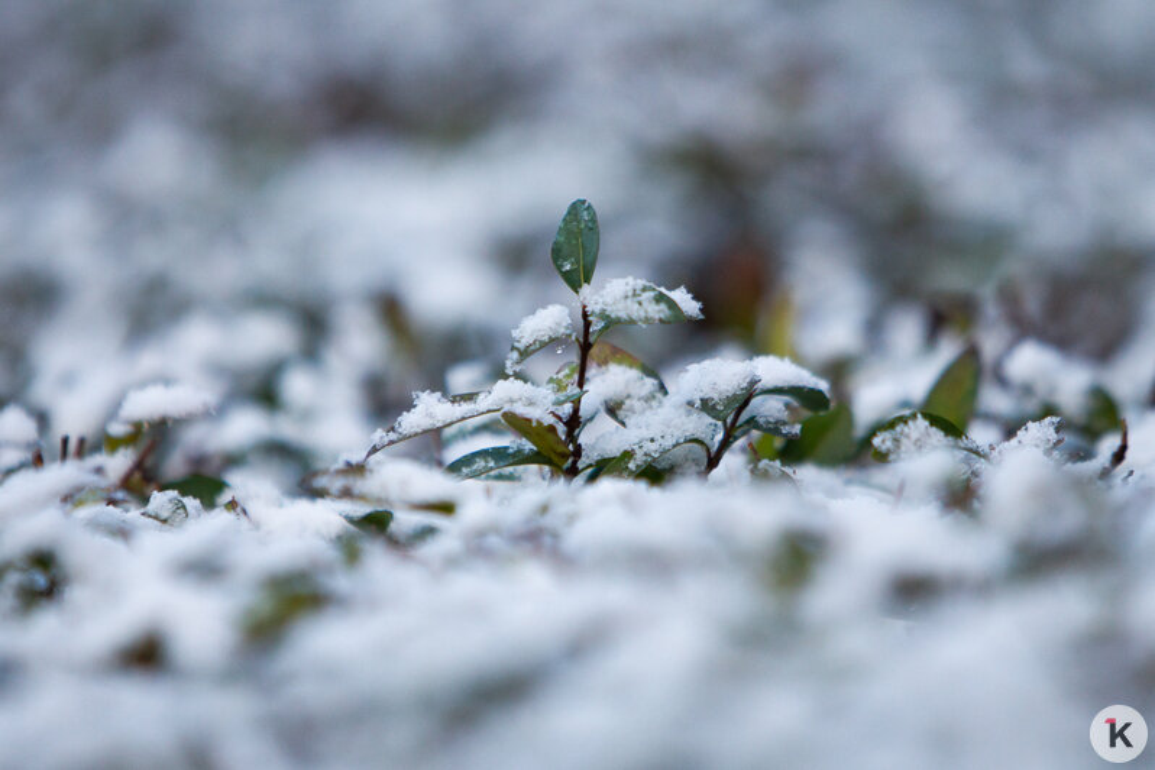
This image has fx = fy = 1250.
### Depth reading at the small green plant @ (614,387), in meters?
about 0.313 m

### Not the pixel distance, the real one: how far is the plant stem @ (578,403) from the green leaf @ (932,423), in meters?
about 0.086 m

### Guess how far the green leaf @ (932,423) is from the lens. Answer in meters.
about 0.302 m

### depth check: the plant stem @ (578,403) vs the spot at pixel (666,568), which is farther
the plant stem @ (578,403)

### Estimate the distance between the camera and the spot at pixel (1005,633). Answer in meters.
about 0.197 m

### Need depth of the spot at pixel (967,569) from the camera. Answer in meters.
about 0.216 m

